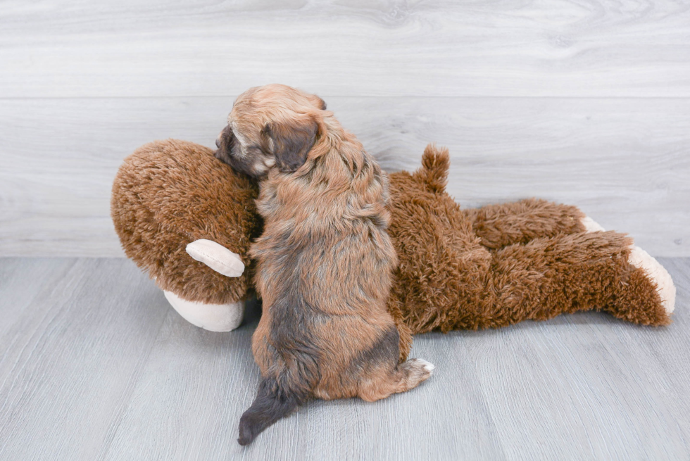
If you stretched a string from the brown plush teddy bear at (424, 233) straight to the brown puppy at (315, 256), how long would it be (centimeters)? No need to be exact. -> 12 centimeters
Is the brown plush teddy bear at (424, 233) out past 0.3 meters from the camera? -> yes
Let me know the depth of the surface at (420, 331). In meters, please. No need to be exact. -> 0.58 meters
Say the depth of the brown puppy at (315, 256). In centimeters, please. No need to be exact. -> 49 centimeters
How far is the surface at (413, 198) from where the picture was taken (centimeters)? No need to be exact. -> 57 centimeters
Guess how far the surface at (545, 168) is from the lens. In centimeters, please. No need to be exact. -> 65 centimeters
